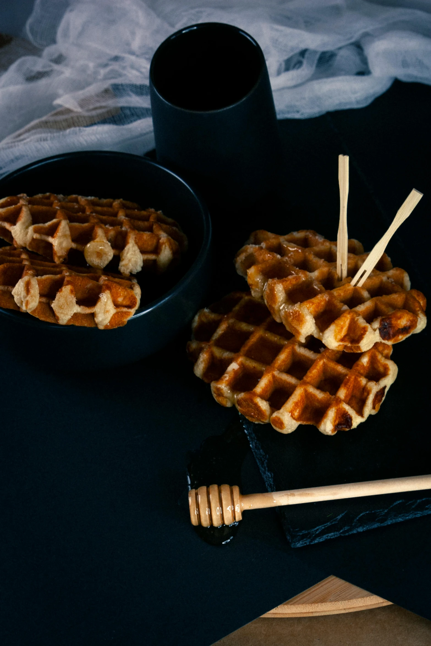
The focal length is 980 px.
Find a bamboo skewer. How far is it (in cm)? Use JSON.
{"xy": [343, 216], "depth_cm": 52.3}
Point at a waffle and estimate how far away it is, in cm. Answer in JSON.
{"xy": [284, 369], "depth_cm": 55.1}
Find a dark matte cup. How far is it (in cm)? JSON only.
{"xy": [216, 112], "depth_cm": 55.4}
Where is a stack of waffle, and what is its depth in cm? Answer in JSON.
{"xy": [305, 335], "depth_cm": 53.1}
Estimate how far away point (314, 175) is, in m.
0.662
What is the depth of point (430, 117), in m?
0.688
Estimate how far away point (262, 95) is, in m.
0.569
